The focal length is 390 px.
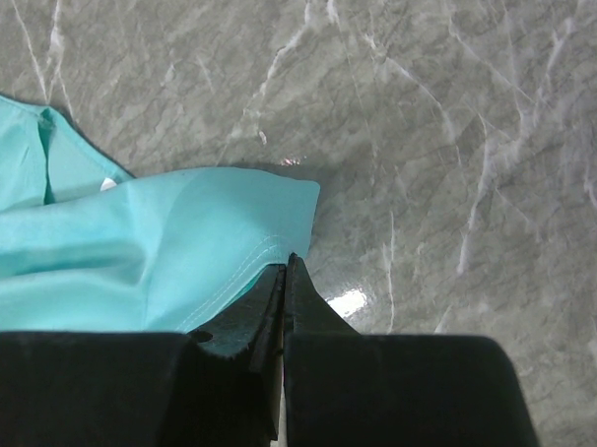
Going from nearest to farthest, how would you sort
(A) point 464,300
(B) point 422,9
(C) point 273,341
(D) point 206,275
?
1. (C) point 273,341
2. (B) point 422,9
3. (A) point 464,300
4. (D) point 206,275

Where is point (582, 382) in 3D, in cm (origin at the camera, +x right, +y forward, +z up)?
(17.4, 23.5, -9.8)

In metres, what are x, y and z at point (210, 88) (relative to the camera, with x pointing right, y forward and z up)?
(-0.061, 0.268, 0.094)

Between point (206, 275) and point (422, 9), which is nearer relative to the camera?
point (422, 9)

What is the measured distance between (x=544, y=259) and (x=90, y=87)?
13.35 inches

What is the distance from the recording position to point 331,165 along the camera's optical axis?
25.5 centimetres

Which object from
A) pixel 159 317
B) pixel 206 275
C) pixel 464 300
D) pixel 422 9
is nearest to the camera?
pixel 422 9

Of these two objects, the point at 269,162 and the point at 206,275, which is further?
the point at 206,275

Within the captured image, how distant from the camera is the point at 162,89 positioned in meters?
0.28

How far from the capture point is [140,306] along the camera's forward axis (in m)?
0.31

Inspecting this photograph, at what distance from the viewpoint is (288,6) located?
0.803 feet

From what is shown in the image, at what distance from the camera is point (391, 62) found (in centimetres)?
23.4

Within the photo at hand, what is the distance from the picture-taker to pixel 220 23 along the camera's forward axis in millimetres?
259

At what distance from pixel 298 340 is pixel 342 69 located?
235 millimetres

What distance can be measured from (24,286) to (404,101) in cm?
33.3

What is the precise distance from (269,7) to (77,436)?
0.27 meters

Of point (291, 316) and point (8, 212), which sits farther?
point (8, 212)

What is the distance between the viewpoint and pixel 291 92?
25.3 centimetres

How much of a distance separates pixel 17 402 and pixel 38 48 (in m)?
0.36

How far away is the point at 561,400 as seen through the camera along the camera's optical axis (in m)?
0.24

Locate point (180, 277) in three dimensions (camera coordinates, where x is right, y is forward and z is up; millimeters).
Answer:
(-90, 298, -41)

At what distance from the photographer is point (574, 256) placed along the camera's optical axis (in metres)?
0.22

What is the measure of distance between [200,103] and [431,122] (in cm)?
15.7
